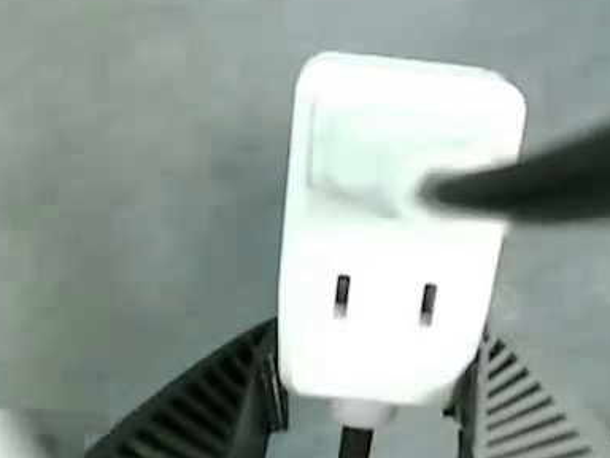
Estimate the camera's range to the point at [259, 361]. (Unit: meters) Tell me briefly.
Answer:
Looks like 0.118 meters.
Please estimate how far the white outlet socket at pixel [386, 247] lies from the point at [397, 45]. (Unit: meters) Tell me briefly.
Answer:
Estimated: 0.082 meters.
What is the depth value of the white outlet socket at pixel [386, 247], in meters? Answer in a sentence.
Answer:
The camera is 0.104 meters from the white outlet socket at pixel [386, 247].
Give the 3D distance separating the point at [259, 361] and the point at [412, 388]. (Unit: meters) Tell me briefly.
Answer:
Looks like 0.025 meters.
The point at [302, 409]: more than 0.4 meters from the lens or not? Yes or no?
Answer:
No
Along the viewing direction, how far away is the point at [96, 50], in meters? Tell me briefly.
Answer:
Roughly 0.205 meters.
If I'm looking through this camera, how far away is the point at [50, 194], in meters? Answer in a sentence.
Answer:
The camera is 0.225 meters from the point at [50, 194].
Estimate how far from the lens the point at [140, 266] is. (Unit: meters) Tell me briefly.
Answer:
0.217 meters from the camera.
